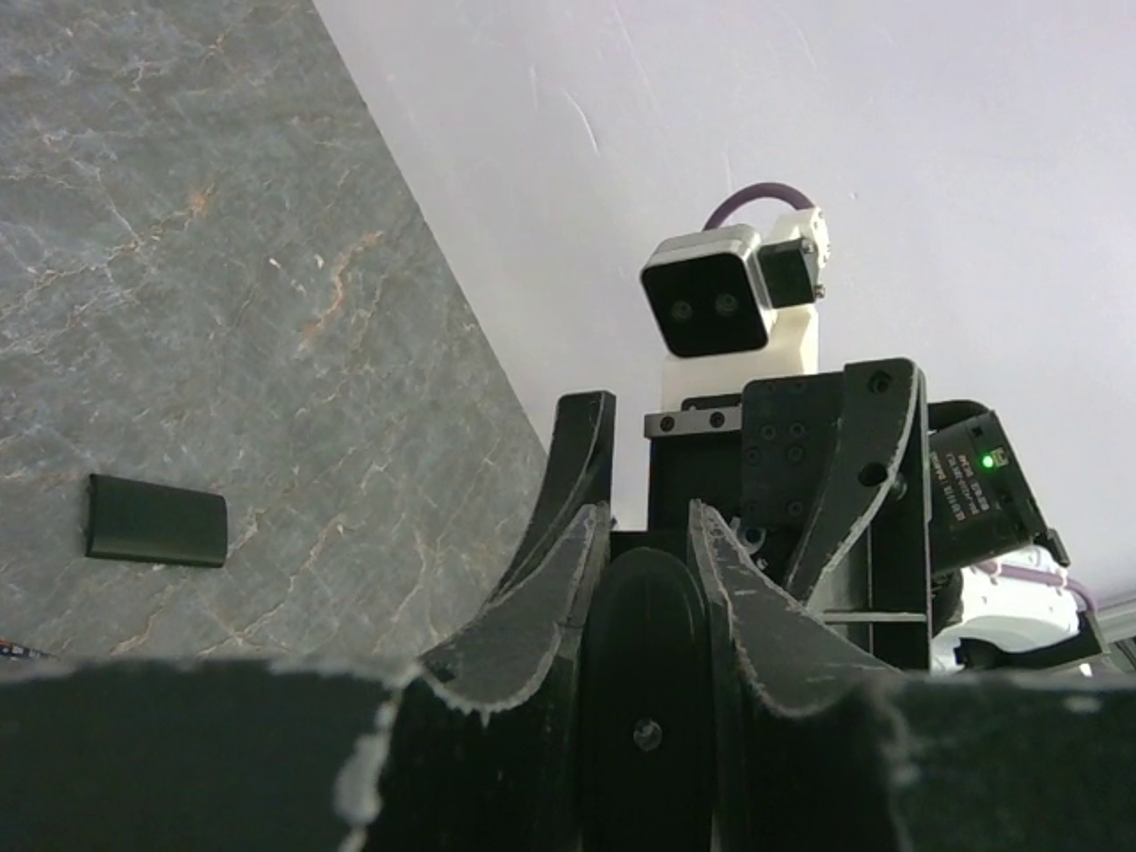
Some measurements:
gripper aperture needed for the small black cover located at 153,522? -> 38mm
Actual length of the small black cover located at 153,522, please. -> 63mm
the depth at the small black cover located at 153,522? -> 359mm
